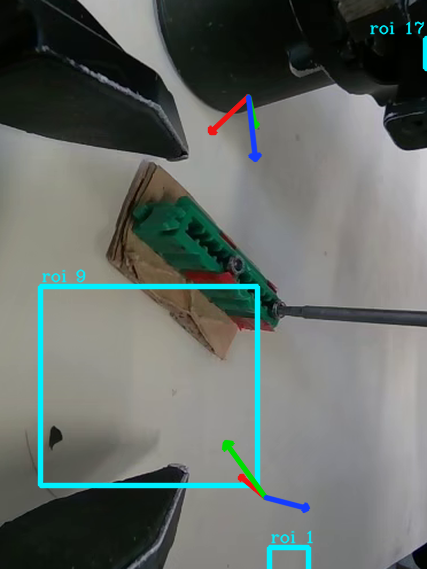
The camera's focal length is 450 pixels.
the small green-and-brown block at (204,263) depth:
10.4 centimeters.
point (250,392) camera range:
14.1 centimeters.
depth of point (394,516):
23.1 centimeters.
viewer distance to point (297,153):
15.8 centimeters.
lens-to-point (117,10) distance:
10.3 centimeters.
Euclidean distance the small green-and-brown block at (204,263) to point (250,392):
5.5 centimeters.
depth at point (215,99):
12.3 centimeters.
